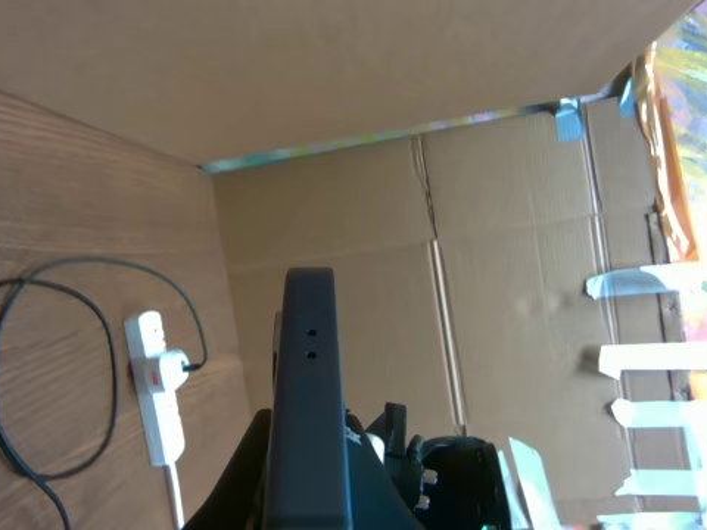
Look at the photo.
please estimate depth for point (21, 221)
From where the picture was taken, point (21, 221) is about 0.460m away.
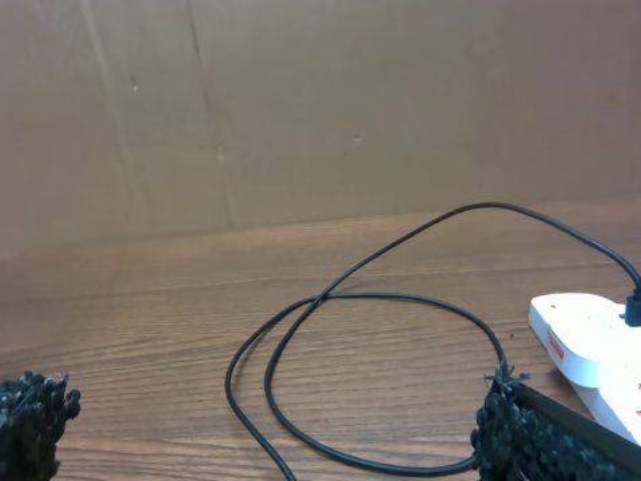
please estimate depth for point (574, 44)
From where the picture was taken, point (574, 44) is about 0.542m away.
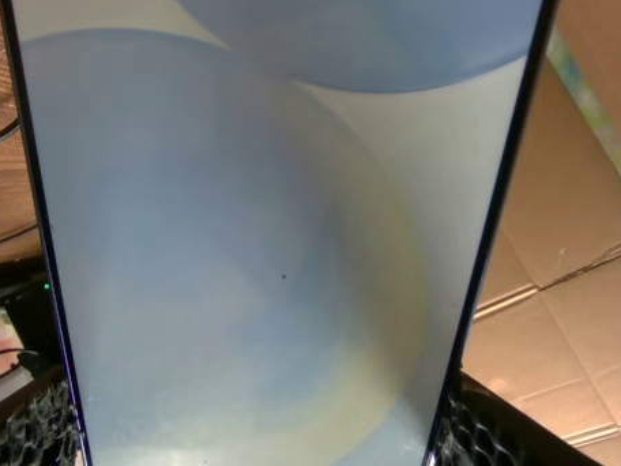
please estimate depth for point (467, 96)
From where the picture was taken, point (467, 96) is about 0.070m away.
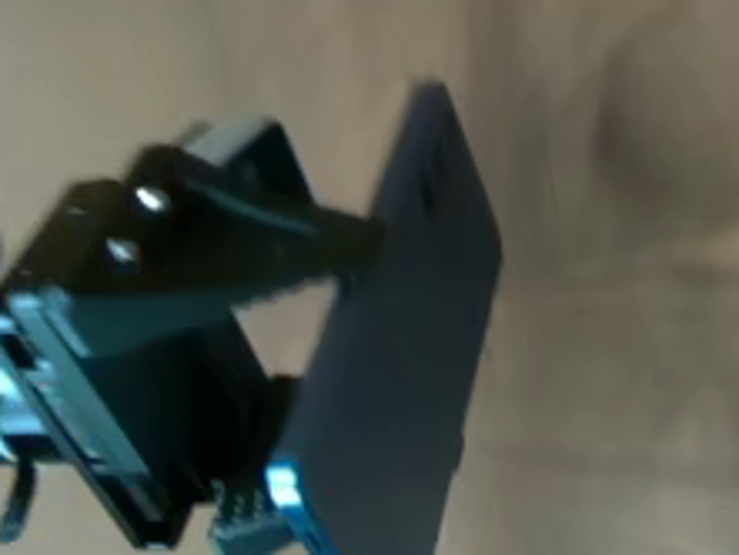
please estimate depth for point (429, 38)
From where the picture was taken, point (429, 38) is about 0.493m away.
